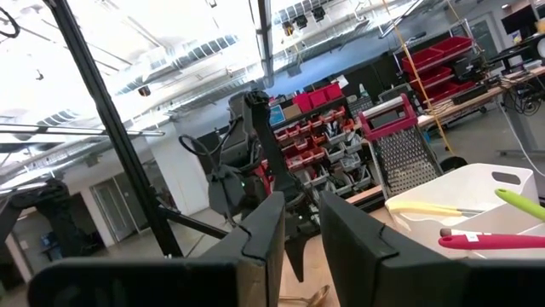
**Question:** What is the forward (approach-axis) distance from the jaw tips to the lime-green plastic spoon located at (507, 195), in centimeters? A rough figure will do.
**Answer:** 23 centimeters

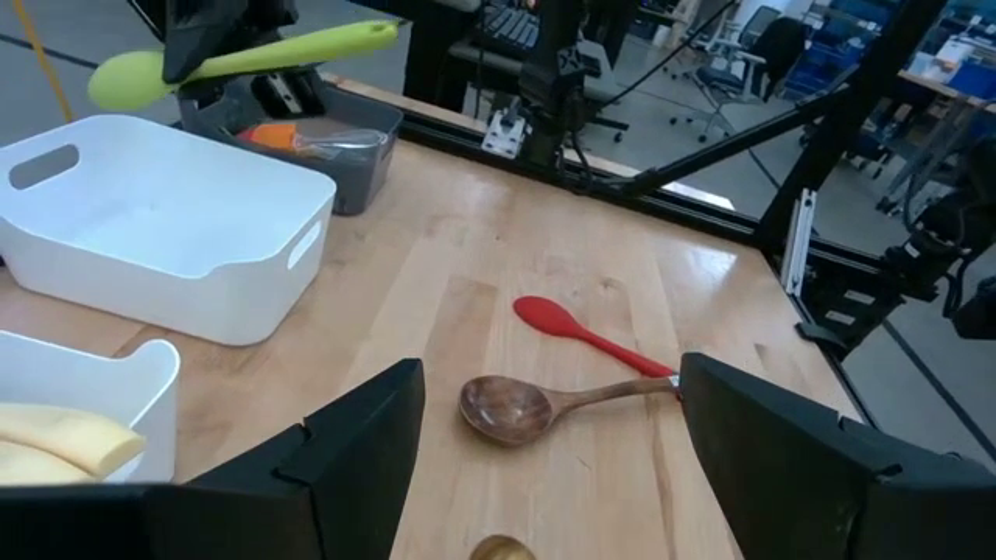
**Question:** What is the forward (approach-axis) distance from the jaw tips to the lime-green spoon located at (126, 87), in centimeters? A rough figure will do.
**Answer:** 21 centimeters

